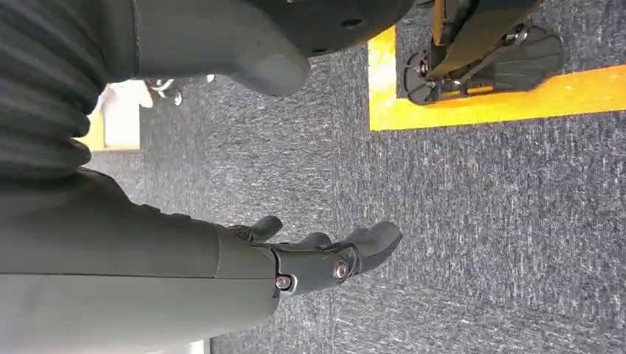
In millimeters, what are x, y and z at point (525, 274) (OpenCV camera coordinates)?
(330, 149, 494)

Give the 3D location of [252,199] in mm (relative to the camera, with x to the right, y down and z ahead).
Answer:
(-168, 56, 887)

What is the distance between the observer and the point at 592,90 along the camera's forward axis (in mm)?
432

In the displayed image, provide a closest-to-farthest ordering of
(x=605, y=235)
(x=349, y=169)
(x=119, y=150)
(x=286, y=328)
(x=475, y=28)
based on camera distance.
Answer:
(x=475, y=28) < (x=605, y=235) < (x=349, y=169) < (x=286, y=328) < (x=119, y=150)

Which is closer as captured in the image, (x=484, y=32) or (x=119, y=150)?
(x=484, y=32)

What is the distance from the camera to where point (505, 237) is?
0.51 metres

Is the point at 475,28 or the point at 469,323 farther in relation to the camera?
the point at 469,323

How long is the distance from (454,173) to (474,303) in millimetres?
225

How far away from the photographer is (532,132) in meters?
0.48

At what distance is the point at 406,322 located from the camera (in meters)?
0.62

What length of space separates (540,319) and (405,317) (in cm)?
22.4

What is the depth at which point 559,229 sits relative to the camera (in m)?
0.46

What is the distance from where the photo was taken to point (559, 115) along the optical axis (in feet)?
1.49

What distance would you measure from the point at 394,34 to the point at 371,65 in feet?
0.23

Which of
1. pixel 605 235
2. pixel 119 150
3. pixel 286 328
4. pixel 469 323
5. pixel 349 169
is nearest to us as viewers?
pixel 605 235

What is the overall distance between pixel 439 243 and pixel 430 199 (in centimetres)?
8.1

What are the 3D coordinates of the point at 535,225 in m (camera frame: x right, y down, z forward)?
(0.338, 0.070, 0.482)

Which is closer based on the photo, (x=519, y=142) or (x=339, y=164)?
(x=519, y=142)

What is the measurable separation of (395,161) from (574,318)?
1.182 feet

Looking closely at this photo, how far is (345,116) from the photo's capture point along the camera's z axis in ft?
2.24

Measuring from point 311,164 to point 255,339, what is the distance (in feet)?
1.77

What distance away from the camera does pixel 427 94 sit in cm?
55.6

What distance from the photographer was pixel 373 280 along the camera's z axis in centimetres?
66.2
